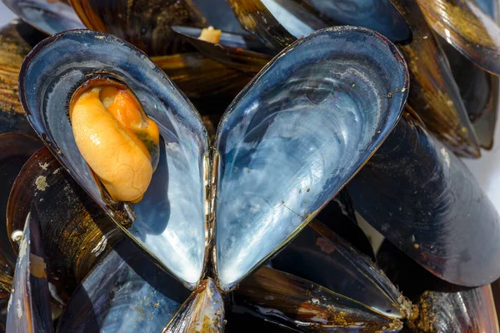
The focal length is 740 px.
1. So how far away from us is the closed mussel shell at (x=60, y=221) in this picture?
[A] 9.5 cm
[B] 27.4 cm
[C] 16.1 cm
C
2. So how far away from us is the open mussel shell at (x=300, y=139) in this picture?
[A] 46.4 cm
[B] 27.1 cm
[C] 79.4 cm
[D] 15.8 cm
D
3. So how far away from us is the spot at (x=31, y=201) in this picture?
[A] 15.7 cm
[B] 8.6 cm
A
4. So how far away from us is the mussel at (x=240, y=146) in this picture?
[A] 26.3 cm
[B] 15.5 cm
B
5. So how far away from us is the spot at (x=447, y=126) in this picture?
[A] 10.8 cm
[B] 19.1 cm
B
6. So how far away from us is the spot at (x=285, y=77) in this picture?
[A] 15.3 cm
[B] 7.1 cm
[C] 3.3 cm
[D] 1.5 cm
A
